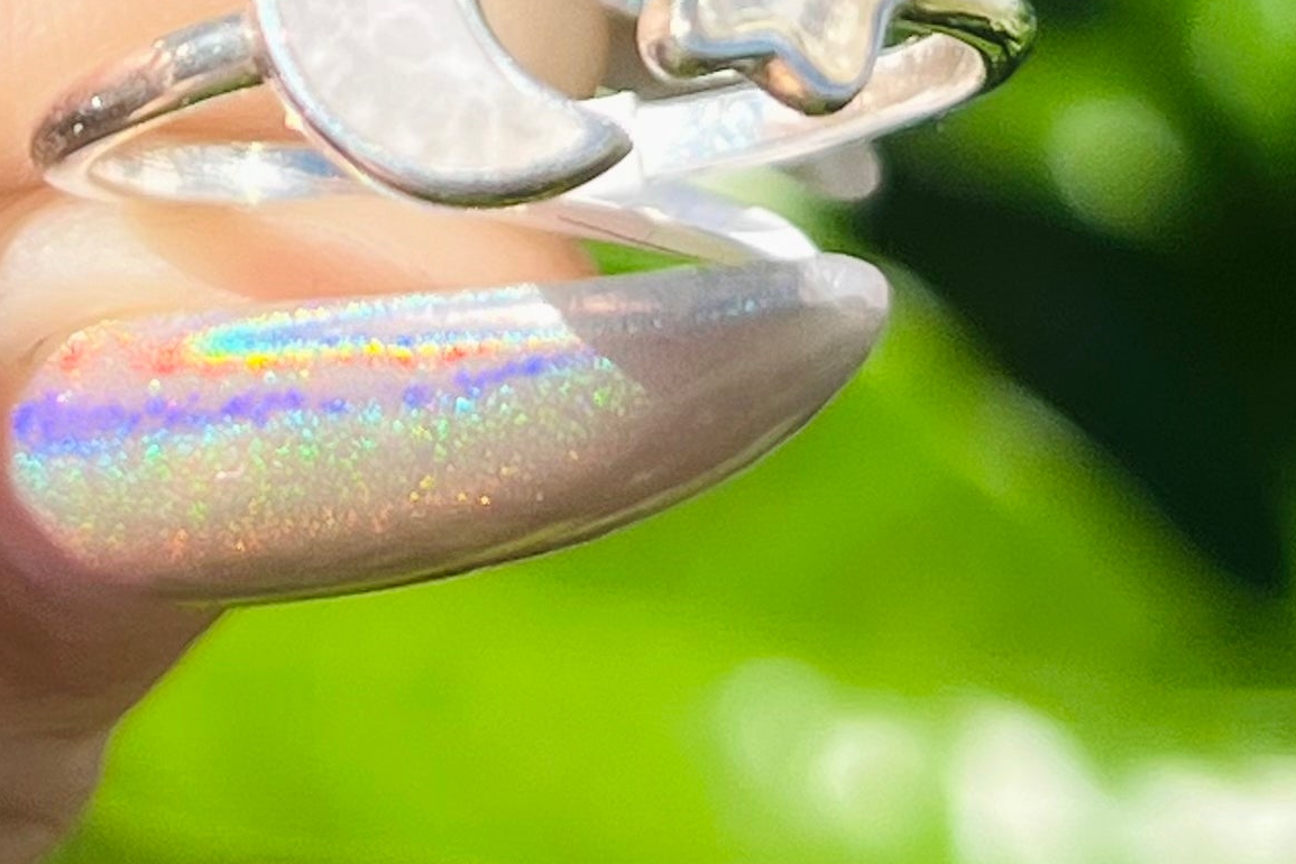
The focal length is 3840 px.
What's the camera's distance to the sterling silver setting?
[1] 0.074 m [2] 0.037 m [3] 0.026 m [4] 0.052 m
1
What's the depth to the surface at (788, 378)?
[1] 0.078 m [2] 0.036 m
1
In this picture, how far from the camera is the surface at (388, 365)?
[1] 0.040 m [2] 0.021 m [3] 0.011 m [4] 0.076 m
4
